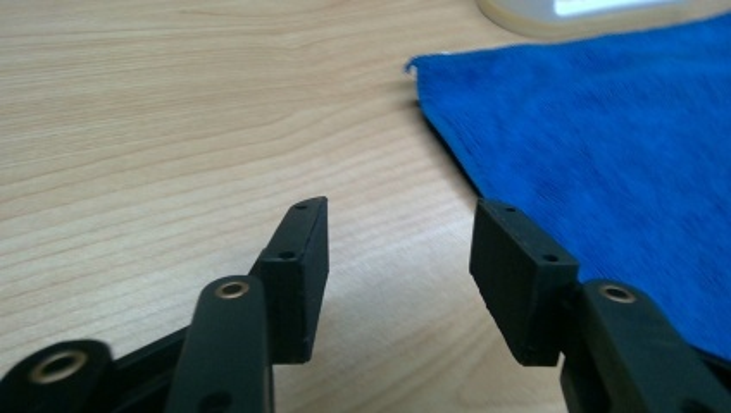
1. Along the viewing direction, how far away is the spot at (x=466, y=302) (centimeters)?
12.8 centimetres
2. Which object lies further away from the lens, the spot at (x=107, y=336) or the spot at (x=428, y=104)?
the spot at (x=428, y=104)
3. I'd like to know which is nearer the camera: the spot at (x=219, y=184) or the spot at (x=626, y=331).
the spot at (x=626, y=331)
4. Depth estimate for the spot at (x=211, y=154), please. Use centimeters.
15.1 centimetres
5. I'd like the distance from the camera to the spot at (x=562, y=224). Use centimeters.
14.8 centimetres
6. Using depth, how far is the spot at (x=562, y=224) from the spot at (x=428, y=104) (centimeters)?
7.7 centimetres
